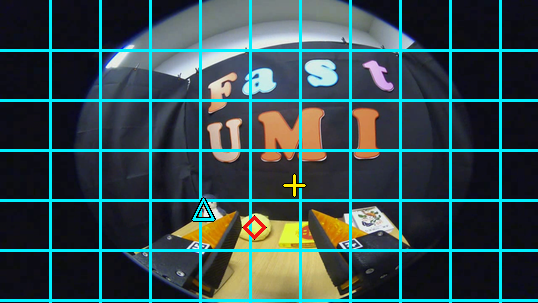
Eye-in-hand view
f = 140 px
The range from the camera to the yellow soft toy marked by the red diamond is 21 inches.
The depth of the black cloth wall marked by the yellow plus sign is 30 inches.
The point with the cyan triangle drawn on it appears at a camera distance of 26 inches.
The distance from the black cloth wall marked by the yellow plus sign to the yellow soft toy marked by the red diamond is 14 inches.
